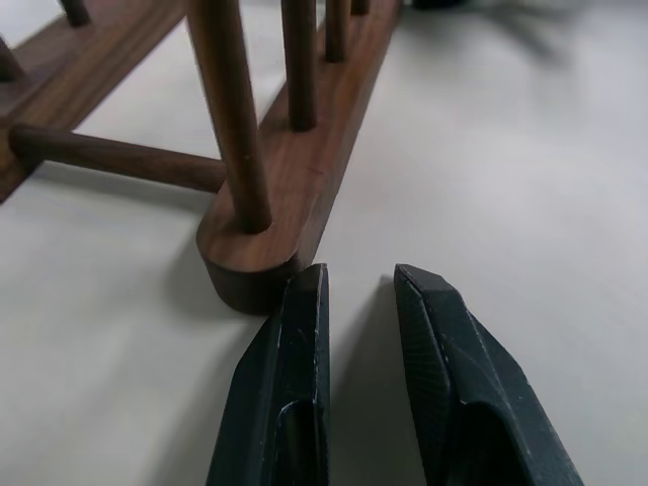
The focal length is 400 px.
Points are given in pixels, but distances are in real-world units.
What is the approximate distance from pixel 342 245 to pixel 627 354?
0.07 metres

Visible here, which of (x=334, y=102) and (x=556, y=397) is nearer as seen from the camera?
(x=556, y=397)

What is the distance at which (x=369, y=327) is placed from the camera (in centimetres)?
10.1

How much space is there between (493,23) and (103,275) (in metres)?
0.19

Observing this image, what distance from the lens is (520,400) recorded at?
0.201 ft

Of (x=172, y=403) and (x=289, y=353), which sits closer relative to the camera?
(x=289, y=353)

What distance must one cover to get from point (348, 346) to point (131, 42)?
161 mm

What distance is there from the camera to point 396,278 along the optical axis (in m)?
0.10

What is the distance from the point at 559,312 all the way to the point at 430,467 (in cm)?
5.4

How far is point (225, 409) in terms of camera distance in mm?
63

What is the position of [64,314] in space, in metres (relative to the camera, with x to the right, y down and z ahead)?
(-0.068, 0.018, 0.104)

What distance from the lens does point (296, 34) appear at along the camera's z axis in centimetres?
10.4

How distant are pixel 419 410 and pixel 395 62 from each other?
153 mm

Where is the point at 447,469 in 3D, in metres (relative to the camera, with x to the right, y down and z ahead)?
(0.020, 0.037, 0.066)

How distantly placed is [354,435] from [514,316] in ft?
0.16

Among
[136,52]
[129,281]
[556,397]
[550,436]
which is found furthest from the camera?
[136,52]

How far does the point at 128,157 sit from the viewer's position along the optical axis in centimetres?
12.5

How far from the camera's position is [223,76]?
0.219ft

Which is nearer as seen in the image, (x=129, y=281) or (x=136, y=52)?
(x=129, y=281)

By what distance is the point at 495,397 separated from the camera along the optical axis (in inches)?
2.40

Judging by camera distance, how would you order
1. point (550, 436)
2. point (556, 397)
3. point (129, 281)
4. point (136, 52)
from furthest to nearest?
point (136, 52) > point (129, 281) > point (556, 397) > point (550, 436)

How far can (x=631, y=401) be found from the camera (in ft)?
0.29

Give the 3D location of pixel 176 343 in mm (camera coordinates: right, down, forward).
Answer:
(-36, 24, 99)
